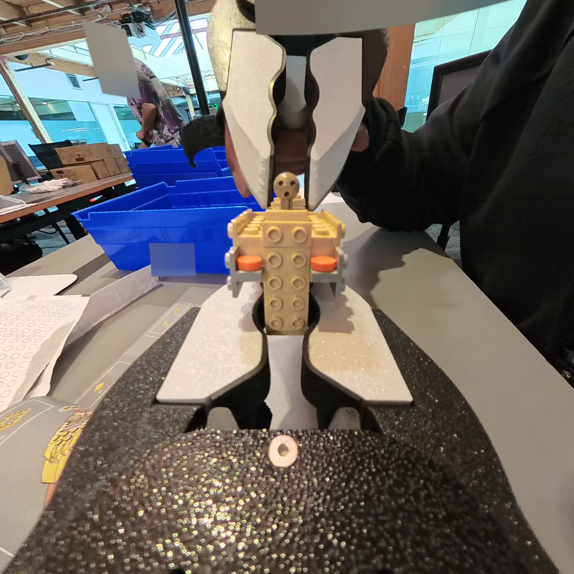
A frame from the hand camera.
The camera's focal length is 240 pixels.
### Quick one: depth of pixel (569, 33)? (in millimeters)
193 mm

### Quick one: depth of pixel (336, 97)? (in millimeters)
116 mm

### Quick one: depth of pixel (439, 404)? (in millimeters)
62 mm

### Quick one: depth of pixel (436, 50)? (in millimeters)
3349 mm

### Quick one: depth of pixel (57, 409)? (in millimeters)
163 mm

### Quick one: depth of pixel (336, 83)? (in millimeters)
118 mm

